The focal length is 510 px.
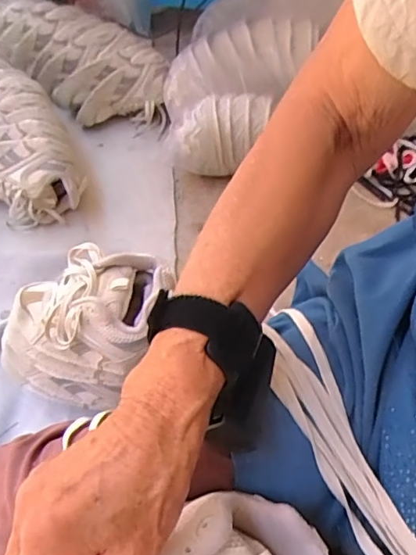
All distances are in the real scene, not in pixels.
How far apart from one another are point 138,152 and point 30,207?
0.940 ft

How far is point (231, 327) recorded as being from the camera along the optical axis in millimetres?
257

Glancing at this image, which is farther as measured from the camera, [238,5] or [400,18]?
[238,5]

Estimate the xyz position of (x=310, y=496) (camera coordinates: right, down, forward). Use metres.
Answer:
(0.070, 0.150, 0.335)

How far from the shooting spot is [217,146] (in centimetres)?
96.6

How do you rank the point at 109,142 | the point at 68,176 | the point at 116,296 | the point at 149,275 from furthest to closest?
the point at 109,142, the point at 68,176, the point at 149,275, the point at 116,296

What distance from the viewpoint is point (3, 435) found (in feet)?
2.295

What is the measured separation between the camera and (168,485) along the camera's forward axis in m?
0.223

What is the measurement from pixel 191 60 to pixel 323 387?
874mm

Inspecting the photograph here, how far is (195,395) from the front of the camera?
0.784 ft

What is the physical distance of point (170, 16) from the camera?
1454 millimetres

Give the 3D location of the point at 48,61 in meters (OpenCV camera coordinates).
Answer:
(-0.344, -0.459, 1.162)

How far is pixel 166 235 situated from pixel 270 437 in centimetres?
69.7

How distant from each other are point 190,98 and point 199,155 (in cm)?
13.2

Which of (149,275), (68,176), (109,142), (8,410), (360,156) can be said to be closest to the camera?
(360,156)

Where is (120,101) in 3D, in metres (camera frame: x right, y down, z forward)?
(-0.186, -0.368, 1.138)

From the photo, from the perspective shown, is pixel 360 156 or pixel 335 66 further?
pixel 360 156

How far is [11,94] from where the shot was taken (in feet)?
3.282

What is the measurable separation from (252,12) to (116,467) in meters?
1.092

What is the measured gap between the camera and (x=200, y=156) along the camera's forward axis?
0.975 m

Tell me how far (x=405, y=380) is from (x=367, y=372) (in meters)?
0.026

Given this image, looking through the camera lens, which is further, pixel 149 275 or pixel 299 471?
pixel 149 275

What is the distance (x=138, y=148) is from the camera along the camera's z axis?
1.143 m
